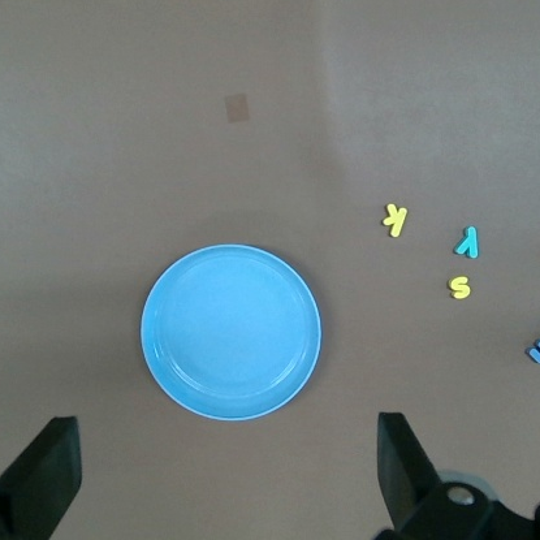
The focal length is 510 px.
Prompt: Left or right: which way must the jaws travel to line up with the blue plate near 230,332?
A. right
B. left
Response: B. left

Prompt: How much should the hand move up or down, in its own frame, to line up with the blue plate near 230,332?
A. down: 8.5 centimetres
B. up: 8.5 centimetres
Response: A. down: 8.5 centimetres

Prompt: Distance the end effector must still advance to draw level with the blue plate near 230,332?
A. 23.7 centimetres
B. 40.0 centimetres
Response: B. 40.0 centimetres

